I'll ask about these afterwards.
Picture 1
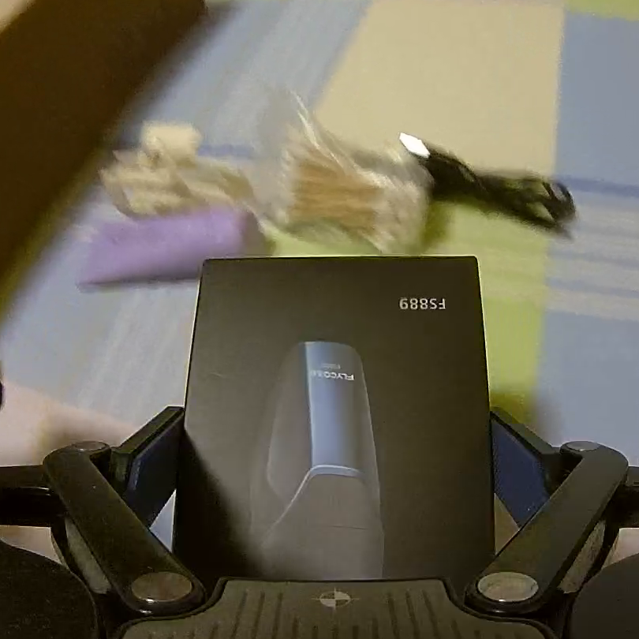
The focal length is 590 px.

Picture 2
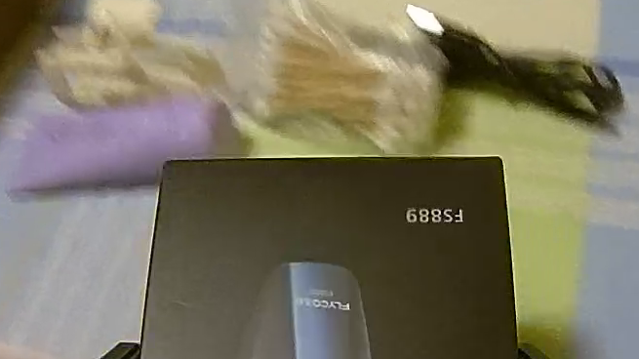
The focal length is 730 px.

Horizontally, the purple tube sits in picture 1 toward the left.
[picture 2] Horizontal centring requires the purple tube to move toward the right.
